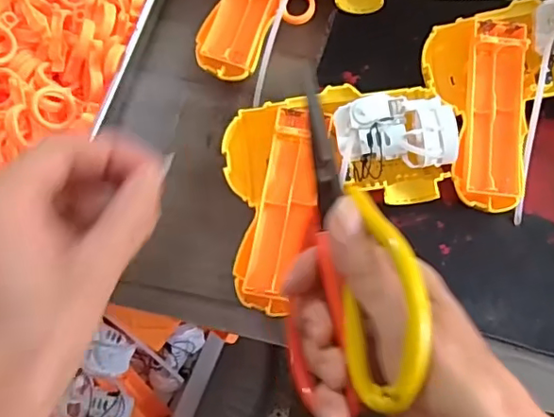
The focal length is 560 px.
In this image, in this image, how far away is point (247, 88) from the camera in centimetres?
37.6

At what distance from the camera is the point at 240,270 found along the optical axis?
32.4cm

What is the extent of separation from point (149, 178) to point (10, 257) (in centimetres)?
6.4

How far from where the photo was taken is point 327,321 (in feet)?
0.824

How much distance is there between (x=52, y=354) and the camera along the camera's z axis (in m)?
0.211

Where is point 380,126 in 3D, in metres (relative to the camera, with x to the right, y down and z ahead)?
(0.061, -0.048, 0.318)

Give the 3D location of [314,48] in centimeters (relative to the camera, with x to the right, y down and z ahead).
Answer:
(2.7, -11.1, 38.0)

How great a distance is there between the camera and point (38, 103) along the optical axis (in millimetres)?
322

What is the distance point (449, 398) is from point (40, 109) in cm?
26.5

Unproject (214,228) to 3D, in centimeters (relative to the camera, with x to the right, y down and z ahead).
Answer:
(-3.9, 1.2, 36.4)

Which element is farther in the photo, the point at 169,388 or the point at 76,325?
the point at 169,388

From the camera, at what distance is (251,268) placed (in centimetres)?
32.6

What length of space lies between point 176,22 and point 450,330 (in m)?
0.294

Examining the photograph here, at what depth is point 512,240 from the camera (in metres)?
0.330

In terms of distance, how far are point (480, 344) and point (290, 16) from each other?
0.793 ft

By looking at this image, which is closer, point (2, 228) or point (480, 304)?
point (2, 228)

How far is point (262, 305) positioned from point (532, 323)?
0.156m

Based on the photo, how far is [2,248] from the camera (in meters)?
0.209

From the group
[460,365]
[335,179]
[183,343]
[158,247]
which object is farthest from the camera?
[183,343]

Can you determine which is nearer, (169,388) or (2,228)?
(2,228)

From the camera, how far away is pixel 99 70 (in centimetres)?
33.0

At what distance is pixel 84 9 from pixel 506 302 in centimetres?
30.7

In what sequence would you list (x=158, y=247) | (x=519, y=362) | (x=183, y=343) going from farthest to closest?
(x=183, y=343)
(x=158, y=247)
(x=519, y=362)
